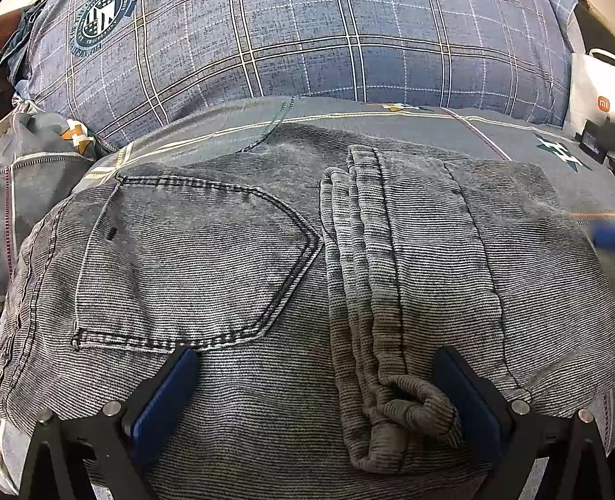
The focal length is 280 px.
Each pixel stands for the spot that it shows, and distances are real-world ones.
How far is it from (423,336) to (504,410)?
50 mm

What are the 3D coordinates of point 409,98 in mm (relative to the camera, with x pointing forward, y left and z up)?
(379, -163, 249)

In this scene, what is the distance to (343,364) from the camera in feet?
0.334

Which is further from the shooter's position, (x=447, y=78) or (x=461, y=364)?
(x=447, y=78)

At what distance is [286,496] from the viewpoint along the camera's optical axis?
0.070m

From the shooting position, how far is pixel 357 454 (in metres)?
0.081

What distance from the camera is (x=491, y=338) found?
0.100 m

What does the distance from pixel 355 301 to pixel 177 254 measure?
0.304 ft

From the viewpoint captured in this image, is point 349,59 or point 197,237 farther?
point 349,59

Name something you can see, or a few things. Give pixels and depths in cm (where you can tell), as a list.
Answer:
- leg hems (387,366): 9.7 cm
- bed (553,140)
- folded pants (297,285): 12.4 cm
- white bag (603,91)
- blue plaid pillow (297,28)

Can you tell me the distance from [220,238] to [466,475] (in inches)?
6.31

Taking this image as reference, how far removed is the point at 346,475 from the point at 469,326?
0.082 metres

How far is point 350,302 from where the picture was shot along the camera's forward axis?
0.116 meters

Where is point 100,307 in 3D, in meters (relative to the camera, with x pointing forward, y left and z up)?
(0.103, 0.100, -0.026)

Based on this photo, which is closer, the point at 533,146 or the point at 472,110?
the point at 533,146

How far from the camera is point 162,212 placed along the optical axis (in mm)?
147

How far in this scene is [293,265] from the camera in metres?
0.130

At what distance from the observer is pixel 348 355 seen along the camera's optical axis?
0.340ft
